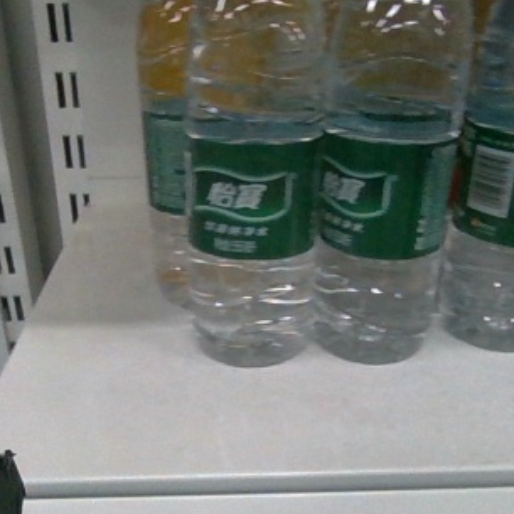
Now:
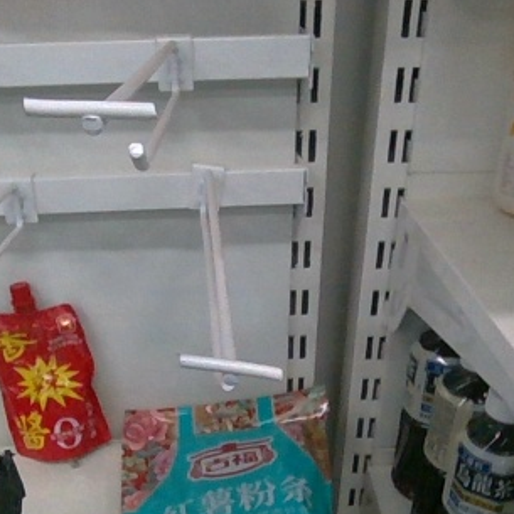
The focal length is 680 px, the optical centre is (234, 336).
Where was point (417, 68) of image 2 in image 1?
[73, 72]
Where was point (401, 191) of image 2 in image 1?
[87, 196]
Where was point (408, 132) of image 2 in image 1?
[80, 137]
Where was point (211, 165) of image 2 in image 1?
out of view
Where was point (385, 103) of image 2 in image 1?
[50, 109]
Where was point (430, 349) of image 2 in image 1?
hidden
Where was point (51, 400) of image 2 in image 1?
out of view
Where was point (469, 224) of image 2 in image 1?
[122, 231]
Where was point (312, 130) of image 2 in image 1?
out of view
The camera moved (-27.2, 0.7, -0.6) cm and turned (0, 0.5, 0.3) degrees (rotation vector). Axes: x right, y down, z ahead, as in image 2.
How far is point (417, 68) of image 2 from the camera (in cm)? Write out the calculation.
Same point in image 1: (73, 72)
Lens distortion: small
Without the rotation = (73, 72) rotated by (0, -0.5, -0.3) degrees = (65, 72)
Disparity in x = 65 − 417 = -352 px
Pixels from centre = 65 − 234 = -169 px
Depth = (focal length × move right − pixels from centre × move ahead) / disparity = (680 × (-27.2) − (-169) × (-0.6)) / (-352) = (-18496 − 101.4) / (-352) = -18597.4 / (-352) = 52.8 cm
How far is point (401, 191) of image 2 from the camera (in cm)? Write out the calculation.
Same point in image 1: (87, 196)
Lens distortion: small
Without the rotation = (87, 196) rotated by (0, -0.5, -0.3) degrees = (80, 197)
Disparity in x = 80 − 401 = -321 px
Pixels from centre = 80 − 234 = -154 px
Depth = (focal length × move right − pixels from centre × move ahead) / disparity = (680 × (-27.2) − (-154) × (-0.6)) / (-321) = (-18496 − 92.4) / (-321) = -18588.4 / (-321) = 57.9 cm
